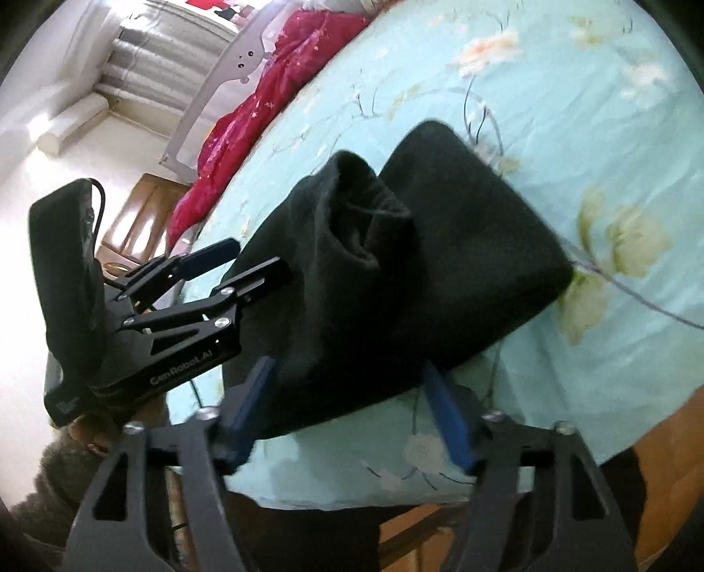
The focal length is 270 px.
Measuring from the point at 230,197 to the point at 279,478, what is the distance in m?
0.798

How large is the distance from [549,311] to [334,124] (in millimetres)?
383

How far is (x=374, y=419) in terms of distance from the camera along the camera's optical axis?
0.160 meters

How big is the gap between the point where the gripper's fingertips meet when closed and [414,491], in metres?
0.095

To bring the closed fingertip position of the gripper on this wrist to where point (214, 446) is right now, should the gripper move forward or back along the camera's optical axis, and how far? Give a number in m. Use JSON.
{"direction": "back", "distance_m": 0.067}

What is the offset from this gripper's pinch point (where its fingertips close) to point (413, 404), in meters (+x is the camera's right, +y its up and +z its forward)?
(0.035, -0.030, 0.015)

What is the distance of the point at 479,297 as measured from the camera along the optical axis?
0.100m

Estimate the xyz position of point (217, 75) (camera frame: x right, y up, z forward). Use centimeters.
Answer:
(-81.1, 130.8, 110.7)

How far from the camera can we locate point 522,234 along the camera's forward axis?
0.305 feet

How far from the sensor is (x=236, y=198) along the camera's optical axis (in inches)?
26.72

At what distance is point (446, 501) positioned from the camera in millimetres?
123

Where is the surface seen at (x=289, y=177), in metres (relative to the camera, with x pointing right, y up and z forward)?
(-0.099, 0.181, 0.403)

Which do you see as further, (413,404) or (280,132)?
(280,132)

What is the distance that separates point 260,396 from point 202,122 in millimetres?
1988

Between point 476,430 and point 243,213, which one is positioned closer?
point 476,430

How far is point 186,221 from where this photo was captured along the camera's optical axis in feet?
3.585

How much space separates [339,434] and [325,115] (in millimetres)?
468

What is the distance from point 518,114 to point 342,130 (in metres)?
0.250

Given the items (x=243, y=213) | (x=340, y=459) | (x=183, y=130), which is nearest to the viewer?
(x=340, y=459)

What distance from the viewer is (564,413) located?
8.3cm

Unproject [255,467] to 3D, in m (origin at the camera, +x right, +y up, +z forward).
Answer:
(-0.106, -0.197, 0.242)

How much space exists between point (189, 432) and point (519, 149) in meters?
0.206

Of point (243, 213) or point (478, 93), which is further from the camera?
point (243, 213)

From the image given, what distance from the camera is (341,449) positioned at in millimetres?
172

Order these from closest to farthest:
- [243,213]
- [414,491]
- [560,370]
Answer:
[560,370]
[414,491]
[243,213]

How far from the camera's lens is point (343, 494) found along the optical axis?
0.158 meters

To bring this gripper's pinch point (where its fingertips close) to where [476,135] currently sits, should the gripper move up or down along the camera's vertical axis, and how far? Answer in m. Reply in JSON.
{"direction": "up", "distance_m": 0.144}
